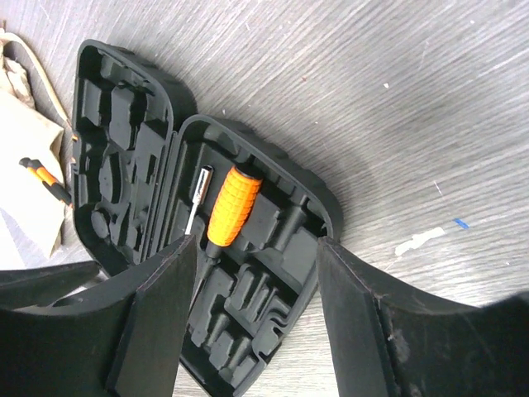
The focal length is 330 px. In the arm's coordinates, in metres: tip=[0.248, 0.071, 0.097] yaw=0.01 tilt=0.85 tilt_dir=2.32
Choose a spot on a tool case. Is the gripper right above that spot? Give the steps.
Tool case: pixel (144, 144)
Going straight down, the gripper lands at: (338, 199)
Offset right in the image ~ -0.171 m
Offset up in the image ~ 0.028 m
Image right, in the arm's axes = (cos(yaw), sin(yaw)) = (cos(0.01), sin(0.01)) = (1.000, 0.010)
Image up, in the arm's axes = (-sin(yaw), cos(yaw)) = (-0.010, 1.000)
Move = offset right * image right + offset up * image up = -0.171 * (1.000, 0.010) + 0.028 * (-0.010, 1.000) = (-0.171, 0.026) m
New position = tip + move = (0.248, 0.071) + (-0.171, 0.026) = (0.077, 0.097) m
Distance to move = sqrt((-0.171)**2 + 0.026**2) = 0.173 m
Lined up (within 0.02 m)? 0.173 >= 0.02, so no
